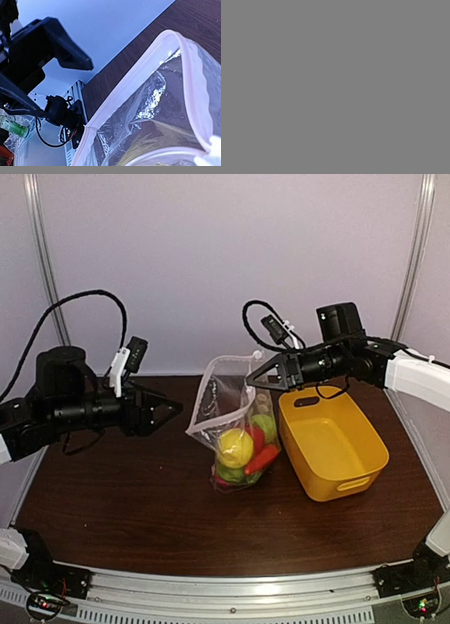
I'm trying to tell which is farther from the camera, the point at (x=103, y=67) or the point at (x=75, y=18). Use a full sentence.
In terms of distance to the camera, between the point at (x=103, y=67) and the point at (x=75, y=18) the larger belongs to the point at (x=103, y=67).
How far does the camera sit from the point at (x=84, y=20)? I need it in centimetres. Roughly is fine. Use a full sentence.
In camera coordinates, the point at (x=84, y=20) has a depth of 66 centimetres.
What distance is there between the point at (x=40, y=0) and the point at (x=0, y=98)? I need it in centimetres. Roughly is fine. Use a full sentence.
The segment joining the point at (x=40, y=0) and the point at (x=0, y=98) has a length of 50 centimetres.
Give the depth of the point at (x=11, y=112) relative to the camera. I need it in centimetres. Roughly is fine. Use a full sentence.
The point at (x=11, y=112) lies at roughly 19 centimetres from the camera.
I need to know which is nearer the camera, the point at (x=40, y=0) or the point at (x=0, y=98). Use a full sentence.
Comparing the point at (x=40, y=0) with the point at (x=0, y=98), the nearer to the camera is the point at (x=0, y=98).
